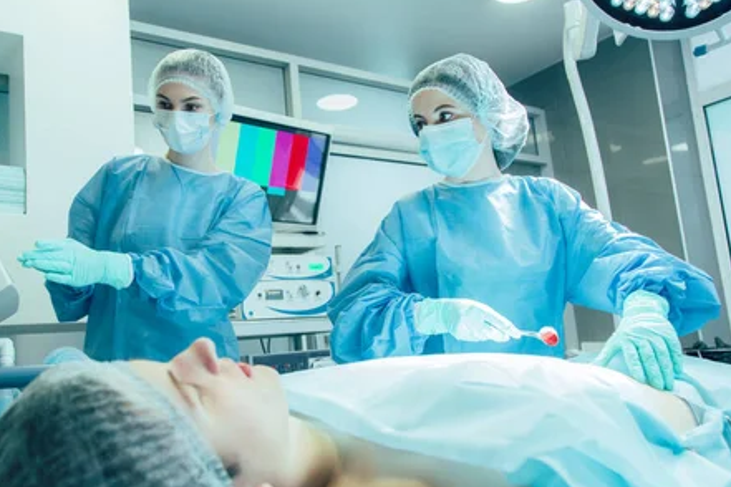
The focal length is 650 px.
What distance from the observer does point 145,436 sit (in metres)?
0.64

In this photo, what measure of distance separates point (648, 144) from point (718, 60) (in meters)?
0.53

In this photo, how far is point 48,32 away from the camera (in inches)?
83.9

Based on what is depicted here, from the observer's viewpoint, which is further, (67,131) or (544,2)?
(544,2)

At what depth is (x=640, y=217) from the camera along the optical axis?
3845 millimetres

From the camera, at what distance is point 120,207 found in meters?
1.81

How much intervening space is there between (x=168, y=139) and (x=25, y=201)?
55 centimetres

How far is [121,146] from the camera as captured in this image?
220cm

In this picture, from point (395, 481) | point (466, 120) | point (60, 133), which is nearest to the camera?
point (395, 481)

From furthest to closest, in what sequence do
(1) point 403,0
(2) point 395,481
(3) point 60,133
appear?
(1) point 403,0, (3) point 60,133, (2) point 395,481

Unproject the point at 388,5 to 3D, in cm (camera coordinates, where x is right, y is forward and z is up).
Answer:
(11, 332, 119)

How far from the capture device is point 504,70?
4.30 m

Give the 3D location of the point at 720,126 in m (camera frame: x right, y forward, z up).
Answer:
(1.88, 3.62, 0.62)

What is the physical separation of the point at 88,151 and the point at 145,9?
51.9 inches

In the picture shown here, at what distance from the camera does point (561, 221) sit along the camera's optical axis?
169cm

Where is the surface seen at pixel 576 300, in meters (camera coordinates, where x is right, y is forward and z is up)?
(0.52, 1.67, -0.14)

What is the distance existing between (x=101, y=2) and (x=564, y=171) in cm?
303

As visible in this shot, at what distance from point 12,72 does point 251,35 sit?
1.51 metres

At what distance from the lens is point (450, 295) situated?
163 centimetres

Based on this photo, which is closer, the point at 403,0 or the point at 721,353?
the point at 721,353

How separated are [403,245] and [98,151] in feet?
3.71

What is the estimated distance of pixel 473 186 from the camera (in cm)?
178

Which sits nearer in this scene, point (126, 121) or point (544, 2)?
point (126, 121)
